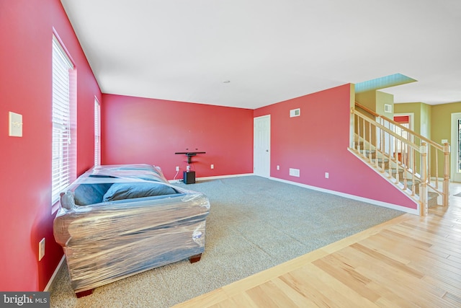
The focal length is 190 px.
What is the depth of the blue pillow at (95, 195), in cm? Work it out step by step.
Edges: (73, 191), (107, 191)
True size ≈ 31.3 cm
Apparent size = 107 - 73 = 34 px
Depth = focal length * true size / apparent size = 190 * 31.3 / 34 = 174.9 cm
